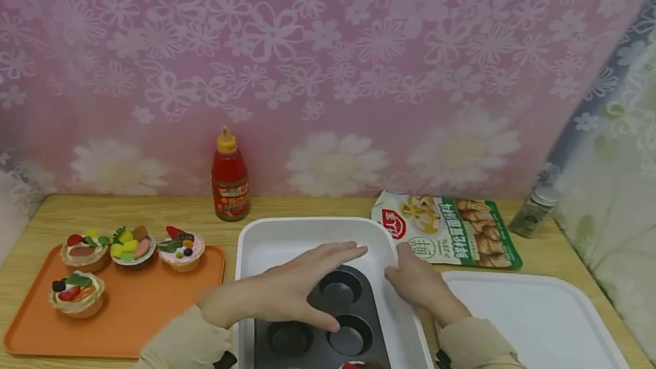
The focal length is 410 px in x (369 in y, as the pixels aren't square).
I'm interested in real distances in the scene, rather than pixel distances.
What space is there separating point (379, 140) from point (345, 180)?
12.3cm

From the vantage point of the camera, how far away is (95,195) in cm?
78.7

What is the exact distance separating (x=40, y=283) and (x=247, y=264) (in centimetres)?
33.5

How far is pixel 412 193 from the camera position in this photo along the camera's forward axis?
857 mm

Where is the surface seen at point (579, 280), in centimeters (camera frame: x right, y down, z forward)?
(41.5, 17.9, 74.9)

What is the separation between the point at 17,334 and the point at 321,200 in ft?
1.875

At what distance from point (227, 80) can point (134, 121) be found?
177mm

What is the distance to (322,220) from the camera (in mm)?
715

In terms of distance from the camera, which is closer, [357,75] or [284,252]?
[357,75]

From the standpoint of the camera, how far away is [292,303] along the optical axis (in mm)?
450

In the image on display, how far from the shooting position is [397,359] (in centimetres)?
58.1

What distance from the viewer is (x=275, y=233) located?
0.699 meters

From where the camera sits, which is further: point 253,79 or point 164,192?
point 164,192

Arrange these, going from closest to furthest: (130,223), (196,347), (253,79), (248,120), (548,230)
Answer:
(196,347)
(253,79)
(248,120)
(130,223)
(548,230)

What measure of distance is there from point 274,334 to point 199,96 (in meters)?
0.403

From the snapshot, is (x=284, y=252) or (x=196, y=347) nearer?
(x=196, y=347)

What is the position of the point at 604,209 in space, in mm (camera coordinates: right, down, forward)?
(450, 47, 752)

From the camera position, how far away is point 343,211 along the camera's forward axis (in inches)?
31.74

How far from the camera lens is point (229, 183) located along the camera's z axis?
70.9 centimetres

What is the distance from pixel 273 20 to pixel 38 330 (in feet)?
1.954

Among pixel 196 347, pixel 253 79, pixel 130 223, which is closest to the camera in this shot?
pixel 196 347

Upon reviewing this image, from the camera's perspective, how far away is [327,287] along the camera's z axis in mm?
654

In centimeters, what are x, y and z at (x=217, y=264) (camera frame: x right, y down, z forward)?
(-18.7, 15.2, 68.3)
